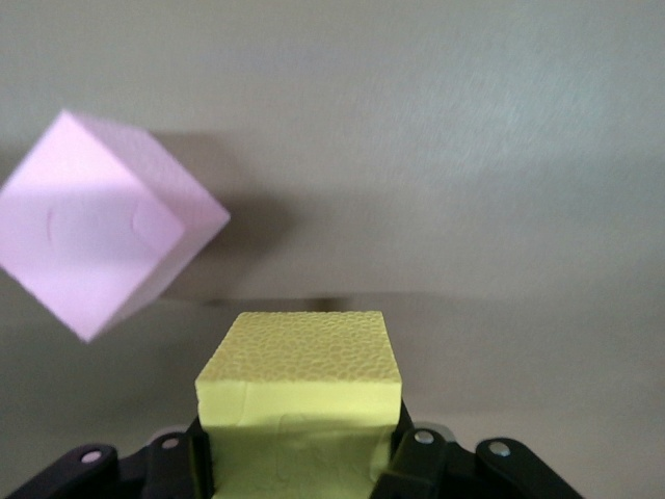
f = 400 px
How far does the camera sit from the matte yellow foam cube at pixel (x=298, y=379)? Roughly is fine.
=> ~12 cm.
Give me the direct distance from the bench at pixel (x=468, y=157) to the matte yellow foam cube at pixel (x=298, y=379). Roughly is fine.
=> ~14 cm.
Please report the distance between the lens and the bench at pixel (x=468, y=157). Roughly is fine.
=> ~19 cm.
Tell me which of pixel (x=479, y=189) and the pink foam cube at pixel (x=99, y=224) is more distant from the lens.
=> Pixel (x=479, y=189).
How far off is pixel (x=80, y=404) from whoever took this picture? Roughly is fine.
=> ~23 cm.
